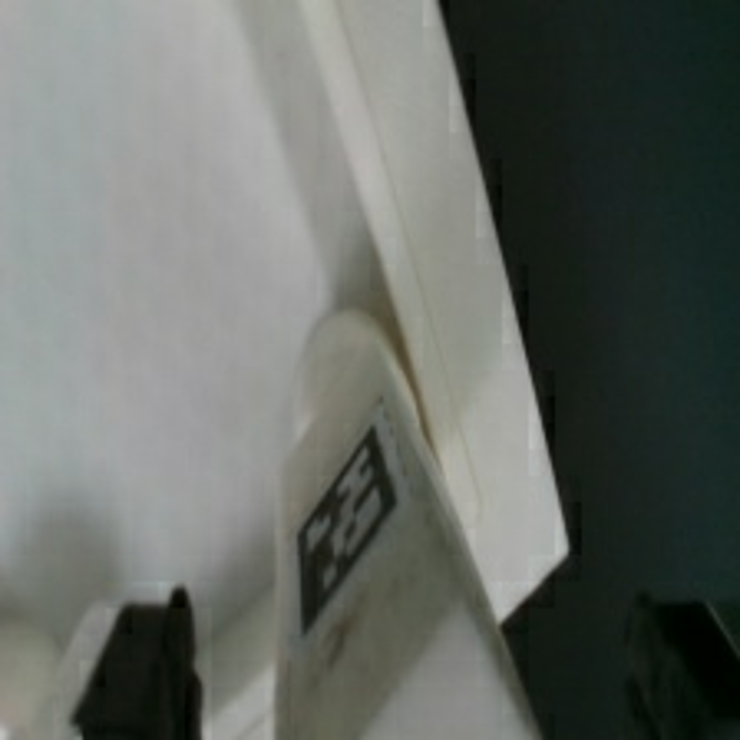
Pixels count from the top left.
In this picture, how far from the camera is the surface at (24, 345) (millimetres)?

144 millimetres

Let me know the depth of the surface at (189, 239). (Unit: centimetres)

14.5 centimetres

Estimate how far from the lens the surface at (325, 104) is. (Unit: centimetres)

14.4 centimetres

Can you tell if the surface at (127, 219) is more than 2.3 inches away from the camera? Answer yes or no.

yes

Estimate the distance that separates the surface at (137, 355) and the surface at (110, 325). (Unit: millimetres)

8 millimetres

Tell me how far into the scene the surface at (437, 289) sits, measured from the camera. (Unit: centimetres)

13.1 centimetres

